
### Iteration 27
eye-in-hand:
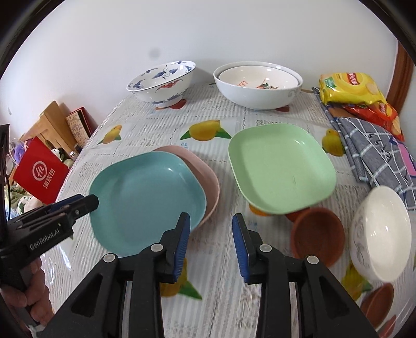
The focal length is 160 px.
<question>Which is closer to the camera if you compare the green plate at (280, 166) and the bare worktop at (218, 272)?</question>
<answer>bare worktop</answer>
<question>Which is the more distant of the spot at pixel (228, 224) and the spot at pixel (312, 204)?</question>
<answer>spot at pixel (228, 224)</answer>
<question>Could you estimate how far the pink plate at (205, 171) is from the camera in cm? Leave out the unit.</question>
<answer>20</answer>

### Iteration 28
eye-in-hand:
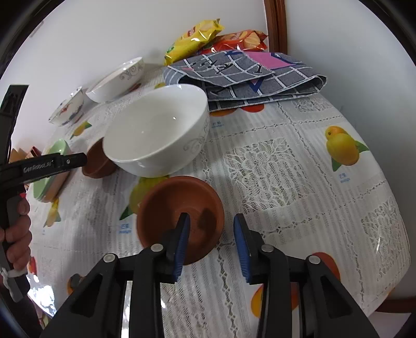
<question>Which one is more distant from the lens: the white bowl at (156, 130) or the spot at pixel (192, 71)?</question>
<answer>spot at pixel (192, 71)</answer>
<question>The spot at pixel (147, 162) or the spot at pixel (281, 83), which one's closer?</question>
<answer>spot at pixel (147, 162)</answer>
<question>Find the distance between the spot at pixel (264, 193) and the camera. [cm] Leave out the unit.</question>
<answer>15</answer>
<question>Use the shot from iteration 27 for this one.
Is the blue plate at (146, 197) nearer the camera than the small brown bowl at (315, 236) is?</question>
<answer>no</answer>
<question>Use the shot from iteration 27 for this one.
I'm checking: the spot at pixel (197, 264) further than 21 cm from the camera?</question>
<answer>no</answer>
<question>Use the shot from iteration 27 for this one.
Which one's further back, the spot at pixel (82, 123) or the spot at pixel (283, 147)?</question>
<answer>spot at pixel (82, 123)</answer>
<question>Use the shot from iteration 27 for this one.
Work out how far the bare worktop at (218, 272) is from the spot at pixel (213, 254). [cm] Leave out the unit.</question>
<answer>2</answer>
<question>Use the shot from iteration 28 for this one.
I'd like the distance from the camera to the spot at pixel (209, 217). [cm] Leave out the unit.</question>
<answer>13</answer>
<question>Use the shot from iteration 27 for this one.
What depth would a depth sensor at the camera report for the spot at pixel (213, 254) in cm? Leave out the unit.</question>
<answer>17</answer>
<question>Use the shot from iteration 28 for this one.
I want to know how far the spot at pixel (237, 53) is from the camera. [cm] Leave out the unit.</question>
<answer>24</answer>
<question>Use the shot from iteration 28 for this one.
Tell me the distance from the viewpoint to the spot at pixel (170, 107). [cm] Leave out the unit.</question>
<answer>19</answer>
